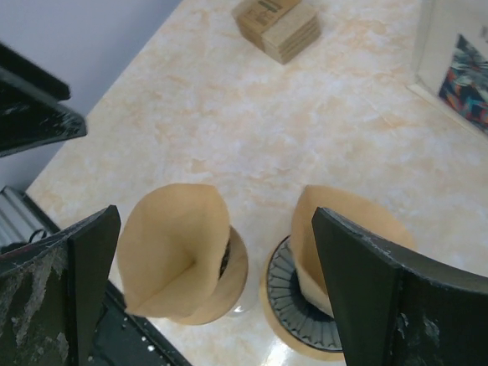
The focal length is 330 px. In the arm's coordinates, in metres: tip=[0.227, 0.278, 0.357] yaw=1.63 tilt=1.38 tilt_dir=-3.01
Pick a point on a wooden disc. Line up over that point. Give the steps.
Wooden disc: pixel (230, 285)
Spot straight below the gripper: (271, 271)
Error right in the picture: about -0.056 m
Error up in the picture: about 0.003 m
Picture right, in the arm's axes = (cos(yaw), sin(yaw)) = (cos(1.63), sin(1.63)) = (-0.059, 0.998)
Picture up, in the arm's axes = (-sin(yaw), cos(yaw)) = (-0.998, -0.059)
Move = error right * picture right + error up * picture up = -0.056 * (-0.059, 0.998) + 0.003 * (-0.998, -0.059) = (0.000, -0.056) m
Goal = tip + move = (0.227, 0.278) + (0.000, -0.056) = (0.227, 0.222) m
Distance to move = sqrt(0.000^2 + (-0.056)^2) = 0.056 m
Lined up before the move (within 0.02 m)? 0.056 >= 0.02, so no
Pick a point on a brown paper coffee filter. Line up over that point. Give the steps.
Brown paper coffee filter: pixel (172, 242)
Spot straight below the gripper: (271, 271)
Error right in the picture: about -0.101 m
Error up in the picture: about 0.039 m
Picture right, in the arm's axes = (cos(yaw), sin(yaw)) = (cos(1.63), sin(1.63)) = (-0.059, 0.998)
Picture up, in the arm's axes = (-sin(yaw), cos(yaw)) = (-0.998, -0.059)
Move = error right * picture right + error up * picture up = -0.101 * (-0.059, 0.998) + 0.039 * (-0.998, -0.059) = (-0.033, -0.103) m
Goal = tip + move = (0.227, 0.278) + (-0.033, -0.103) = (0.194, 0.175) m
Distance to move = sqrt((-0.033)^2 + (-0.103)^2) = 0.108 m
Lined up before the move (within 0.02 m)? 0.108 >= 0.02, so no
